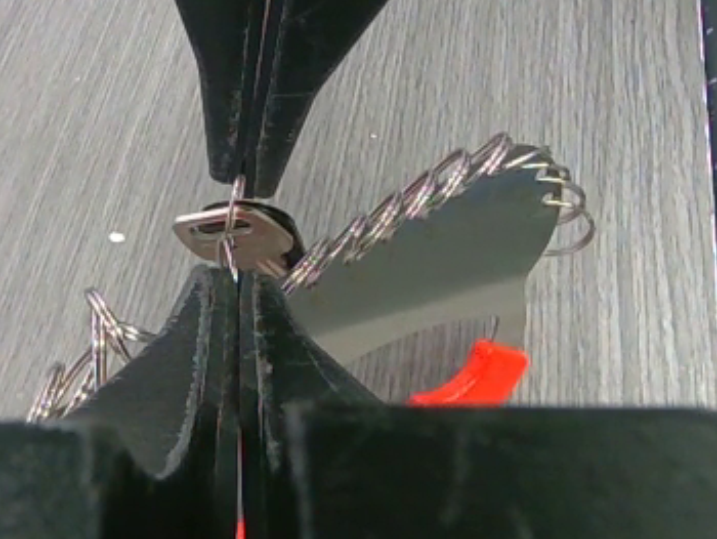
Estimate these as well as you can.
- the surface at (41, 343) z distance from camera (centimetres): 25.7
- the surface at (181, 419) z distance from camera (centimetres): 8.1
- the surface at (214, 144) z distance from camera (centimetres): 14.6
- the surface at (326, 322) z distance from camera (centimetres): 17.5
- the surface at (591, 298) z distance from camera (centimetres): 24.5
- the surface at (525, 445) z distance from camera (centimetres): 3.6
